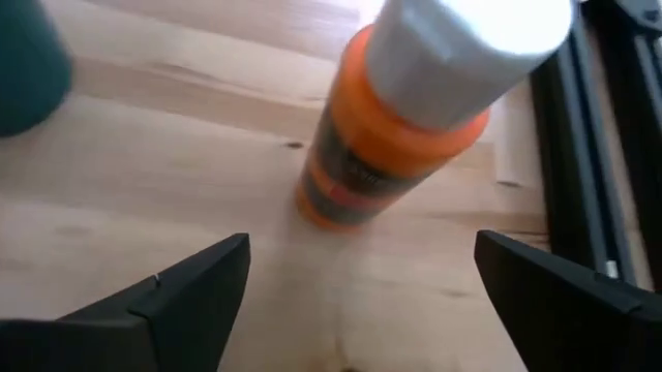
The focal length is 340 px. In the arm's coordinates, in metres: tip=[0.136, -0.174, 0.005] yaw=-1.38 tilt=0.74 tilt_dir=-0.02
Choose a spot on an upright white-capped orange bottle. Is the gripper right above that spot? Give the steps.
Upright white-capped orange bottle: pixel (388, 134)
Going straight down, the gripper lands at: (351, 255)
Error right in the image ~ -0.010 m (as if seen from straight overhead; perspective puts the point's pixel right of the landing spot)
Error up in the image ~ 0.012 m
Image right, in the arm's axes = (cos(yaw), sin(yaw)) = (cos(-1.38), sin(-1.38)) = (0.190, -0.982)
Image up, in the arm's axes = (-sin(yaw), cos(yaw)) = (0.982, 0.190)
Move = error right * image right + error up * image up = -0.010 * (0.190, -0.982) + 0.012 * (0.982, 0.190) = (0.010, 0.012) m
Target = tip + move = (0.136, -0.174) + (0.010, 0.012) = (0.146, -0.162) m
Length of the move = sqrt(0.010**2 + 0.012**2) = 0.016 m
Lined up (within 0.02 m)? 0.016 < 0.02, so yes
